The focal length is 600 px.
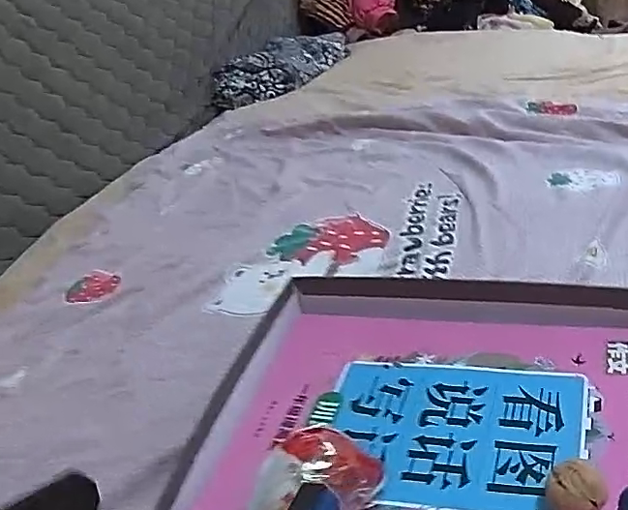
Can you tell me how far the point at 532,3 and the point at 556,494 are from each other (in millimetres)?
2035

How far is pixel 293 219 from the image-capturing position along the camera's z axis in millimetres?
633

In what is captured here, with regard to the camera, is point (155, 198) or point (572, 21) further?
point (572, 21)

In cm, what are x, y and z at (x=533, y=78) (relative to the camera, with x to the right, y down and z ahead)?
(38.6, -33.7, 101.7)

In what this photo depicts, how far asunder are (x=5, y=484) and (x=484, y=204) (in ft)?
1.637

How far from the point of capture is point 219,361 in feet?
1.510

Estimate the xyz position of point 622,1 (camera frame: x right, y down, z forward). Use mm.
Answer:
(1200, -1122, 2098)

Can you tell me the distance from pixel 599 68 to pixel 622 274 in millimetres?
767

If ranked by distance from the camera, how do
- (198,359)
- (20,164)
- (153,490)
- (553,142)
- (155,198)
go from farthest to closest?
(20,164), (155,198), (553,142), (198,359), (153,490)

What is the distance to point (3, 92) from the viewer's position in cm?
83.2

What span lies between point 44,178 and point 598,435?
0.887m

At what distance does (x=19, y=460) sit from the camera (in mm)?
413

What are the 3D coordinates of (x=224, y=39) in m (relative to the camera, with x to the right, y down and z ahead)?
(-0.235, -0.512, 1.356)

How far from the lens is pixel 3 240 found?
2.680 feet

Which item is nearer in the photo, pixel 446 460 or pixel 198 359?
pixel 446 460

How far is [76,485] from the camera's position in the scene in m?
0.168

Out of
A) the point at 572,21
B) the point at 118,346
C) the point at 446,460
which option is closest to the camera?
the point at 446,460

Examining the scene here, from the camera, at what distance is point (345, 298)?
46.8 centimetres

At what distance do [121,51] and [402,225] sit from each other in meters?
0.781

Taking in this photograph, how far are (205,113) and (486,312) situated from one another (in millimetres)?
1010

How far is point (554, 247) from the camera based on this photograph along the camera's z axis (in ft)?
1.593

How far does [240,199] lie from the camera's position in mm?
708

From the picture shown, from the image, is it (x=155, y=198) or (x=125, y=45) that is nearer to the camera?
(x=155, y=198)
